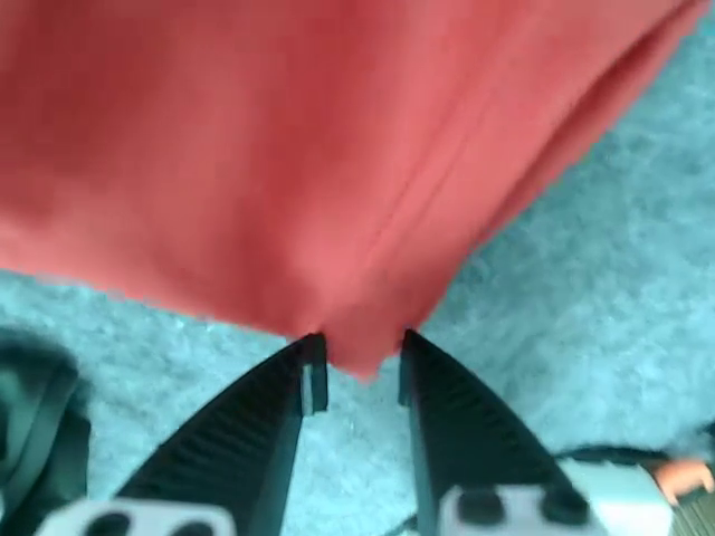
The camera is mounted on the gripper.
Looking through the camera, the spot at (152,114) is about 3.8 in away.
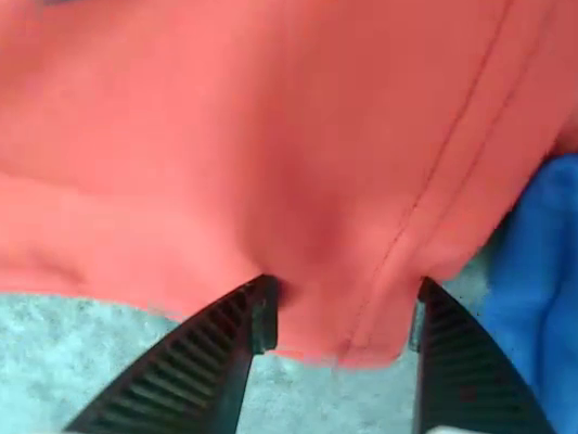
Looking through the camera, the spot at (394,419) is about 7.0 in away.
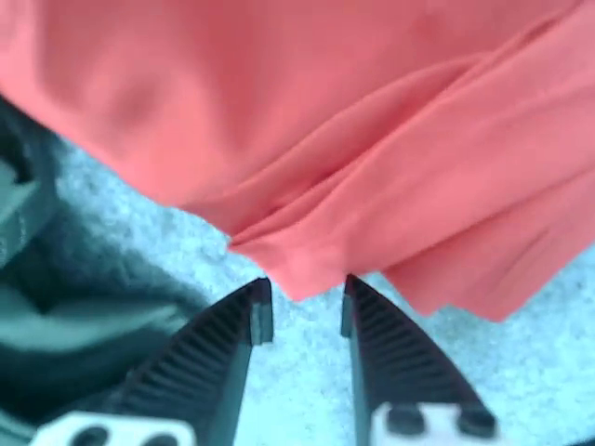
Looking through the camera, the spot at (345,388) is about 7.2 in away.
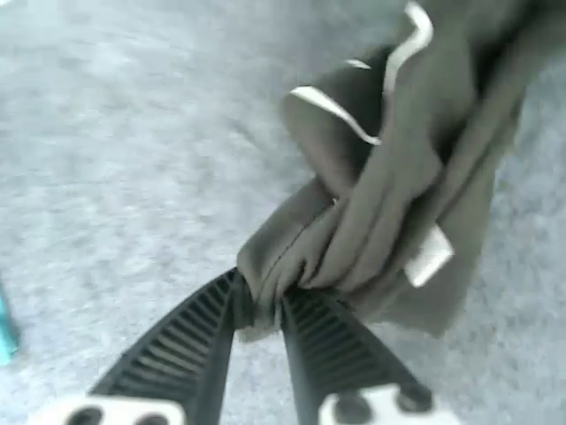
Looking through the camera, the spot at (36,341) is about 8.7 in away.
